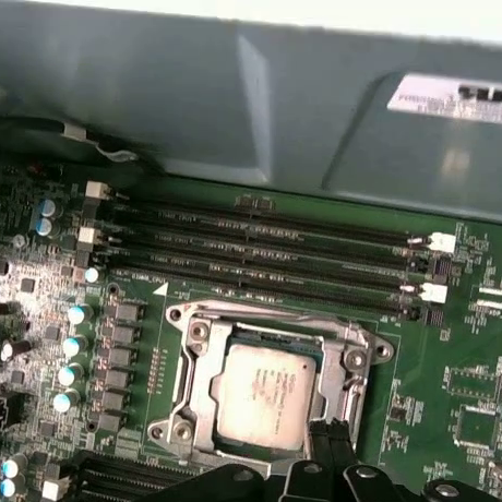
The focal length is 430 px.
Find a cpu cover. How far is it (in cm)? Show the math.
Pixel: (269, 331)
Edges: (175, 376), (363, 407)
Apparent size = sqrt((363 - 175)**2 + (407 - 376)**2) = 191 px
Physical size ~ 8.3 cm
Distance = focal length * physical size / apparent size = 430 * 8.3 / 191 = 18.7 cm
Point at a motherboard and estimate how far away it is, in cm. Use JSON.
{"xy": [465, 393], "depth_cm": 18.6}
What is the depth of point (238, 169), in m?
0.19
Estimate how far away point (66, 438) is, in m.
0.21
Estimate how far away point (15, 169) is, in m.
0.21
